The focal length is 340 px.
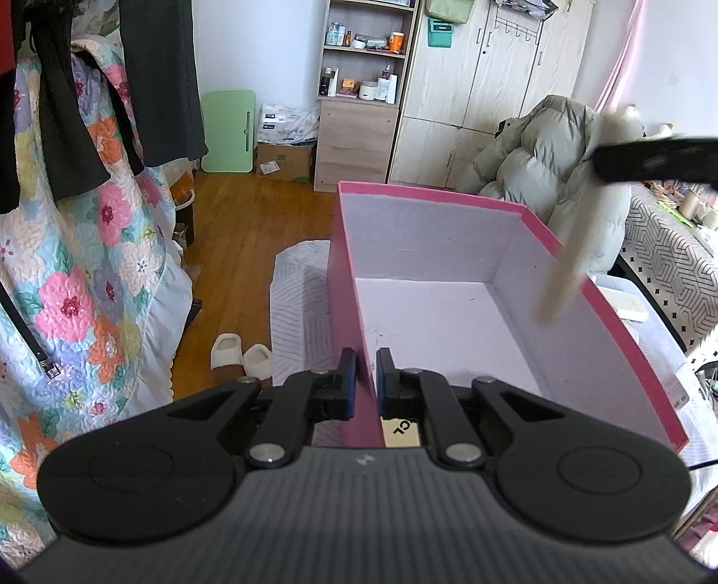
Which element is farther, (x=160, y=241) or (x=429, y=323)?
(x=160, y=241)

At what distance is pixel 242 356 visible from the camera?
3.392 feet

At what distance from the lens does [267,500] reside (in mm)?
46

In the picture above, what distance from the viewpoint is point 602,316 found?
21.8 cm

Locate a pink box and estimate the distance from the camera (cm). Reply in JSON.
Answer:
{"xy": [448, 314], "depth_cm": 34.0}

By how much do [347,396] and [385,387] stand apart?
1.2 cm

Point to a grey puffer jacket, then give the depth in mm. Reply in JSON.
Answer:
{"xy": [530, 165], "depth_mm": 970}

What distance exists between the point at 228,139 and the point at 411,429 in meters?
2.33

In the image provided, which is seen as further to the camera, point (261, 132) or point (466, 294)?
point (261, 132)

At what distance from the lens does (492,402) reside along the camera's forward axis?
2.94 inches

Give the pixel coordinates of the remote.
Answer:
(567, 274)

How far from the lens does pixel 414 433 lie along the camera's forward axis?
0.706 feet

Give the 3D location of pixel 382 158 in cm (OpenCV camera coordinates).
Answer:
(12.4, -73.3, 196.8)

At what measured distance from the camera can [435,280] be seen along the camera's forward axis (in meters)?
0.37

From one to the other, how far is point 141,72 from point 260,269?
101.2cm

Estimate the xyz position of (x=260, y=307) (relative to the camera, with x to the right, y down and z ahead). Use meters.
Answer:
(-0.396, 0.116, 1.271)

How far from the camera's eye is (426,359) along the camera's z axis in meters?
0.29

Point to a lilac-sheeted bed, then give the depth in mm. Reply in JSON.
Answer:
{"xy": [295, 287], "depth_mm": 330}

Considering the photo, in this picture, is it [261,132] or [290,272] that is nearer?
[290,272]

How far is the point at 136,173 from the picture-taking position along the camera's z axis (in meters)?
0.75

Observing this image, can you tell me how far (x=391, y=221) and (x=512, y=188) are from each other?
89.8 cm

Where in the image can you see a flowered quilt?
[67,279]
